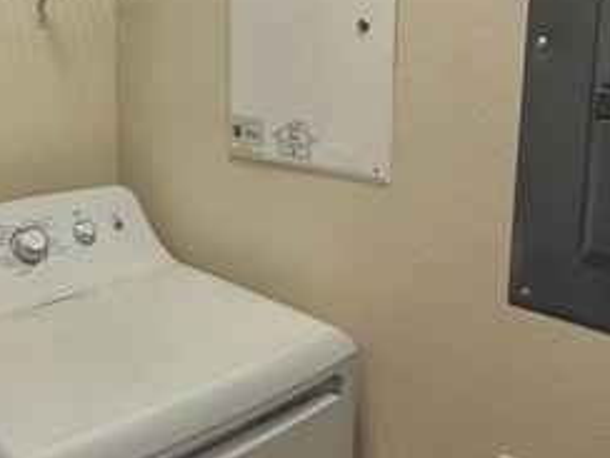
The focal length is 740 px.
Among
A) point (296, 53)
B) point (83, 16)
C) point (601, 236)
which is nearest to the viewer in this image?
point (601, 236)

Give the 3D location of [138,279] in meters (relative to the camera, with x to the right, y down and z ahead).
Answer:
(-0.32, 0.09, 1.38)

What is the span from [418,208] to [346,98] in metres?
0.21

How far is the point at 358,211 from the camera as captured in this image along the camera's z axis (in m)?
1.26

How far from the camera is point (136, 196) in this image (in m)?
1.58

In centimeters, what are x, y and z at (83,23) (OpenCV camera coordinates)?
(-48, -45, 152)

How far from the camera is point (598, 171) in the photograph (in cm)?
103

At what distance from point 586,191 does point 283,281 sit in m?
0.55

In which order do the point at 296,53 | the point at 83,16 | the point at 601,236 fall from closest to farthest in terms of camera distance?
1. the point at 601,236
2. the point at 296,53
3. the point at 83,16

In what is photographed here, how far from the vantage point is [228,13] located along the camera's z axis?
1.35 metres

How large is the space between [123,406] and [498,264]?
1.84ft

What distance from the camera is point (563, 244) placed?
3.53ft

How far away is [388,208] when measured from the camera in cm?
123

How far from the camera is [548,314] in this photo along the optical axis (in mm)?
1114

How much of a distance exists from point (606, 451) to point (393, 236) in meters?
0.39

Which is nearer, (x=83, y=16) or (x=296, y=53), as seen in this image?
(x=296, y=53)

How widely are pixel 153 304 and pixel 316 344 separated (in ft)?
0.94

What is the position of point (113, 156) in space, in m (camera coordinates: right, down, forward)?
(-0.45, -0.17, 1.68)

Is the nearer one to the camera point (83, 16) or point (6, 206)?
point (6, 206)

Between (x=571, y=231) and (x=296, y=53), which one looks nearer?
(x=571, y=231)

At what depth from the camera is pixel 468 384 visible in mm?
1213

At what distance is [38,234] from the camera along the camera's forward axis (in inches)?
50.5

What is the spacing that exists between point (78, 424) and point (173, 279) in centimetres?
53
